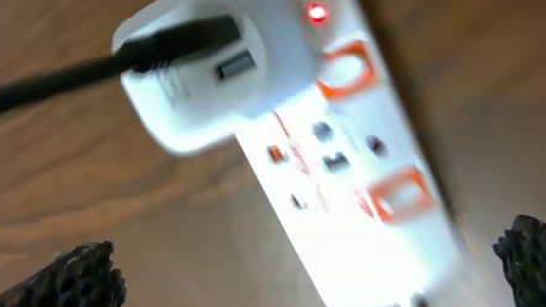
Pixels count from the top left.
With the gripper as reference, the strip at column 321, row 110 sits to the right.
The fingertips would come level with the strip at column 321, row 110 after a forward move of sixty-five millimetres.
